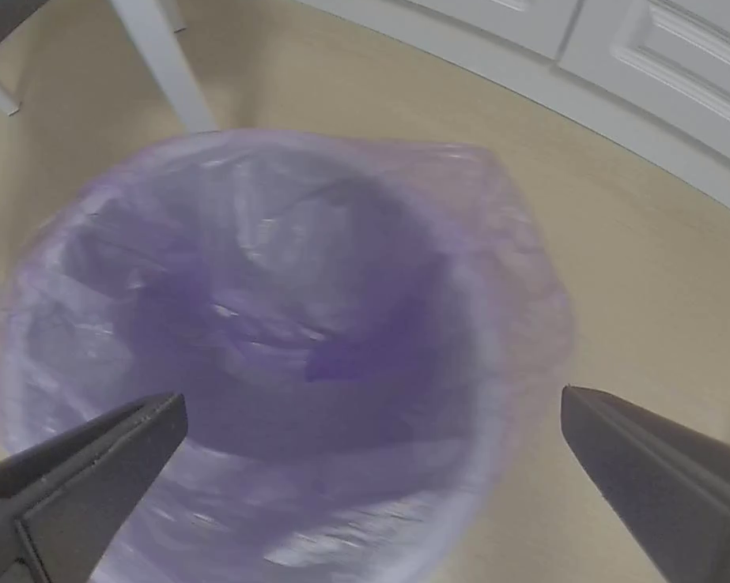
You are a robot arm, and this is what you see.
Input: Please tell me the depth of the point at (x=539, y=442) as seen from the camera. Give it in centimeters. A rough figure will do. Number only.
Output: 37
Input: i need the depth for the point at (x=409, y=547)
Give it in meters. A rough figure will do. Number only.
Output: 0.15
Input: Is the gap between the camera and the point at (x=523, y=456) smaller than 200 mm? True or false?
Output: False
